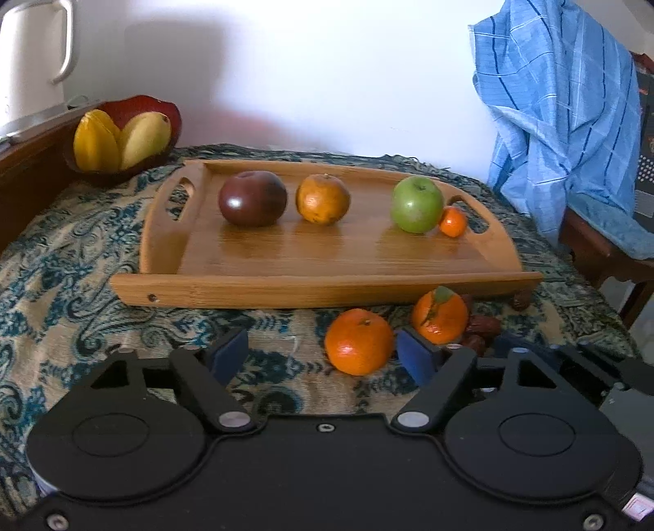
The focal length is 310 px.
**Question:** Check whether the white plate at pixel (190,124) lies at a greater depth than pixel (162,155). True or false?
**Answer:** The camera can't see the white plate from here.

**Question:** What's the 3D distance pixel (207,135) to pixel (406,99)? No need to be exact.
**Answer:** Roughly 19 inches.

**Question:** Is a wooden tray visible? True or false?
**Answer:** true

**Question:** Need to know if pixel (434,74) is further from the camera than the mandarin at pixel (359,341). True or false?
**Answer:** true

**Question:** In this picture, how far from the camera is pixel (504,158)? No need to be exact.
**Answer:** 26 inches from the camera.

